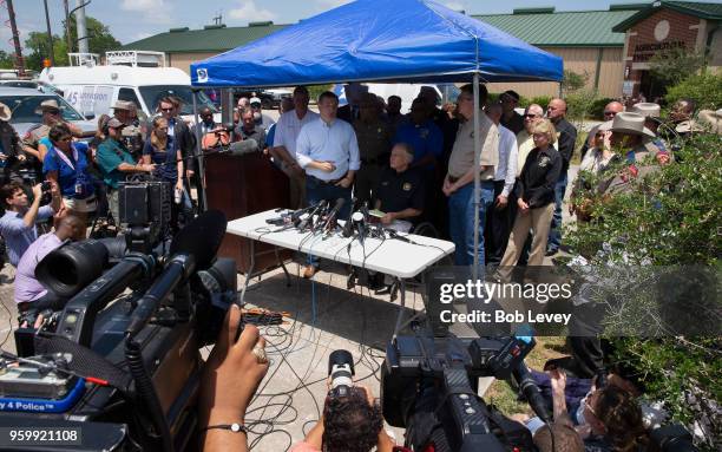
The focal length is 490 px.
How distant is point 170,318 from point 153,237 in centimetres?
48

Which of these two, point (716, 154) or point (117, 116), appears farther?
point (117, 116)

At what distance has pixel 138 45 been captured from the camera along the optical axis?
53906 millimetres

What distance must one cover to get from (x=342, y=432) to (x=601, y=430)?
57.6 inches

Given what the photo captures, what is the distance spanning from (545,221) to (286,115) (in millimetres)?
3254

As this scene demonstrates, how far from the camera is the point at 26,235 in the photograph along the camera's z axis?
432 cm

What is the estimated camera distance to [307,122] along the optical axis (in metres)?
5.57

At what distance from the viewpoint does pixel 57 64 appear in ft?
159

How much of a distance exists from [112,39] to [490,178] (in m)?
76.6

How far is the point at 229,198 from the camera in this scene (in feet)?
17.0

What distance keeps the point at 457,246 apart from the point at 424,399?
3.47 metres

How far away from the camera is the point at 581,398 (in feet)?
9.55

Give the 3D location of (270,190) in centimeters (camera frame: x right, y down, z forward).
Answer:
(-102, -40, 550)

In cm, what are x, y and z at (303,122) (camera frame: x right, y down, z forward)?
(-68, -124, 583)

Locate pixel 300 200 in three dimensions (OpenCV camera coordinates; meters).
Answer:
(-0.72, -0.31, 5.80)

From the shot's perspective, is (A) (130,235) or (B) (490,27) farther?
(B) (490,27)

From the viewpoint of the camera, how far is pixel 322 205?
4602 mm

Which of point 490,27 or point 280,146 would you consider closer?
point 490,27

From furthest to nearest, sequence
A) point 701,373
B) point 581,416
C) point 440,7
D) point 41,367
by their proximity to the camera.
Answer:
point 440,7, point 581,416, point 701,373, point 41,367

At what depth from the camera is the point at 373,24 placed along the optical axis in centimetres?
457

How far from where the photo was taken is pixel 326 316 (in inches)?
181

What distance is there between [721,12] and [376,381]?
2938 centimetres

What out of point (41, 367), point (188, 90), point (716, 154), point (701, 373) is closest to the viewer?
point (41, 367)
